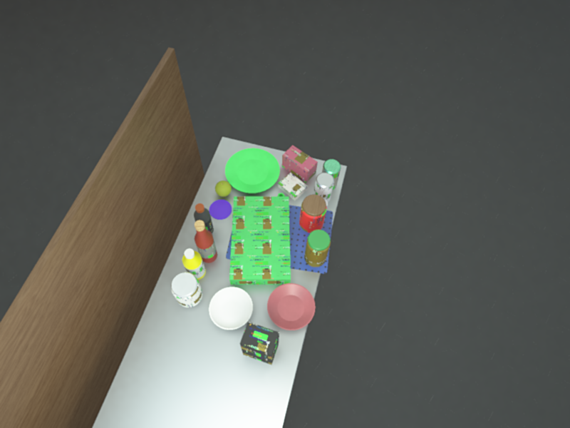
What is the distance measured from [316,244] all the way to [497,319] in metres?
1.54

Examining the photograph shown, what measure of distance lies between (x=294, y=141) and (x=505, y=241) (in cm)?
148.8

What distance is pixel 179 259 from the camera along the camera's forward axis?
1485 millimetres

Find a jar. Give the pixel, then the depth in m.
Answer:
(313, 213), 1.432 m

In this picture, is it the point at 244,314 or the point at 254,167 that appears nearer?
the point at 244,314

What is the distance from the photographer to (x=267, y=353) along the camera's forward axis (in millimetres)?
1184

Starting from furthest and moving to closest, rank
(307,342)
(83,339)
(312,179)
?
(307,342), (312,179), (83,339)

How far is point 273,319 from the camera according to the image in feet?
4.49

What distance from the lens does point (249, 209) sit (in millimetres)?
1532

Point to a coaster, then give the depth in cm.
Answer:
(220, 209), 158.4 cm

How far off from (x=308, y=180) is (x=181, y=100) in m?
0.57

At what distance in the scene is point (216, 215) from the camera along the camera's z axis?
5.155ft

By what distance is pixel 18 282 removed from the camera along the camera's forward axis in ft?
7.82

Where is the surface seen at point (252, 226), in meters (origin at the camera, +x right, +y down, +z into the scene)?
(-0.115, 0.044, 1.498)

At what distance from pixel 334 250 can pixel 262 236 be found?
1127mm

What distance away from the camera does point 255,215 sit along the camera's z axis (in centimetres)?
152.0

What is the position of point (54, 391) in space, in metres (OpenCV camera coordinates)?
(-0.669, 0.516, 1.228)

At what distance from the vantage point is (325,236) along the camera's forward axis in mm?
1377

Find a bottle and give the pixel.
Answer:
(205, 242)

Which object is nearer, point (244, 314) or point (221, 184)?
point (244, 314)
